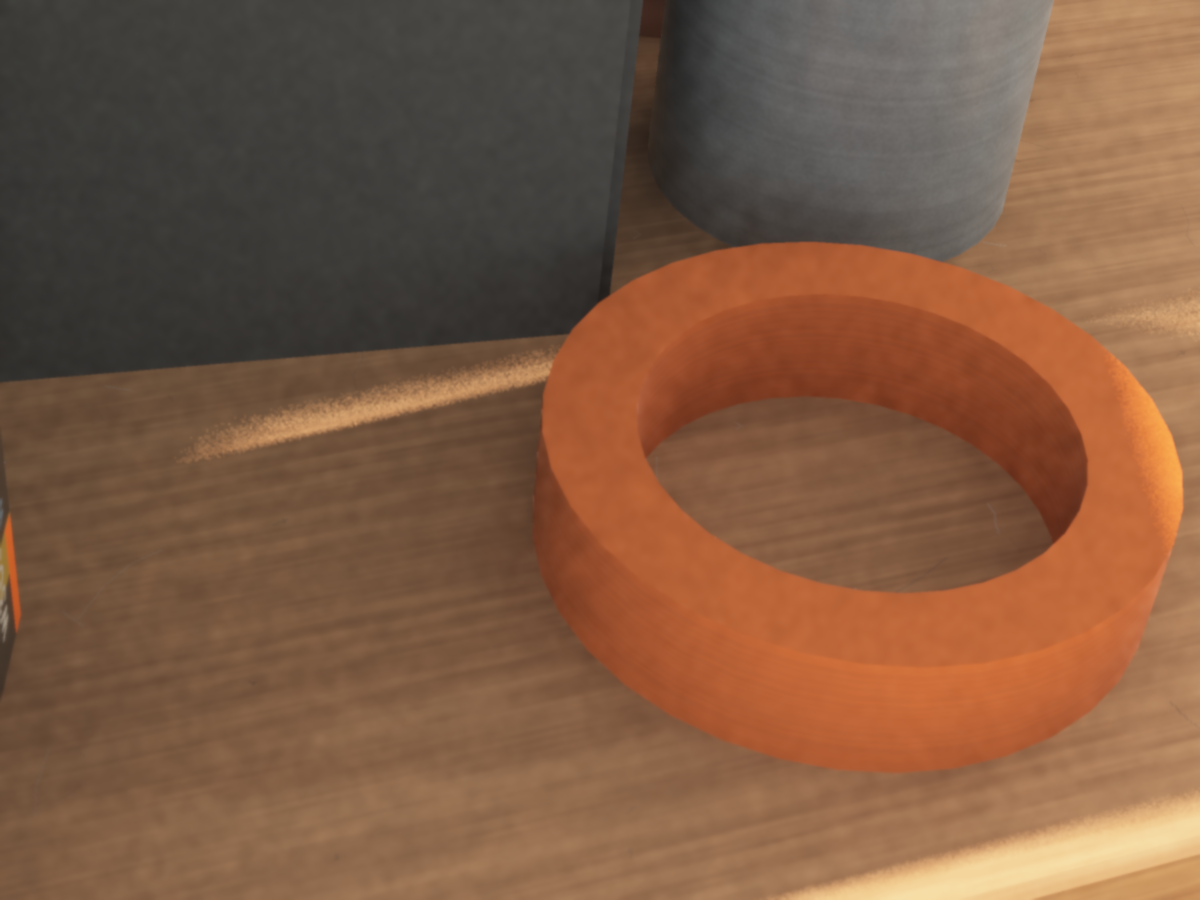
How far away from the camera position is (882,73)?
0.433 m

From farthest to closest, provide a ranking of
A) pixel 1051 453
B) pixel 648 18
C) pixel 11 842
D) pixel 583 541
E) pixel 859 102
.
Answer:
pixel 648 18, pixel 859 102, pixel 1051 453, pixel 583 541, pixel 11 842

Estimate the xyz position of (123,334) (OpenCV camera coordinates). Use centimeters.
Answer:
(-8.5, -2.1, 41.7)

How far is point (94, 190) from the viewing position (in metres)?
0.395

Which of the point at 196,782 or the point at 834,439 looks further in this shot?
the point at 834,439

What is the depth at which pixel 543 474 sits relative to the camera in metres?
0.384

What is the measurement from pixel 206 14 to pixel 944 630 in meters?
0.154

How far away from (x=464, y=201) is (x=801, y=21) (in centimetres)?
7.2

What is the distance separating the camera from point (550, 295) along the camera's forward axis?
434 millimetres

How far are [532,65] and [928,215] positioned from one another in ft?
0.323

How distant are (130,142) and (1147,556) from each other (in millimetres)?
181

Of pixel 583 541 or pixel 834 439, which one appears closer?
pixel 583 541

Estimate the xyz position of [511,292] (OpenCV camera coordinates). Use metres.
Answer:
(-0.016, -0.029, 0.432)

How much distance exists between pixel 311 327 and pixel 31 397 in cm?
5.1

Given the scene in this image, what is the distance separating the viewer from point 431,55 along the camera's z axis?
394 millimetres

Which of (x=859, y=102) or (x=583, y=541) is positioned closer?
(x=583, y=541)

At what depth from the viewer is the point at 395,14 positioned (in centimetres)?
38.7

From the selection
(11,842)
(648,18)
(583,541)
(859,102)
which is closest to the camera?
(11,842)

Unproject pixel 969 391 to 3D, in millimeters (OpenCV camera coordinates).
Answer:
(67, -11, 422)

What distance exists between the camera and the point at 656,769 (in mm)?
362

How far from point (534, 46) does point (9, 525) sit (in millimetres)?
120

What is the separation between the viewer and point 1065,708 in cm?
37.1

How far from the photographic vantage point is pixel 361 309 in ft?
1.397
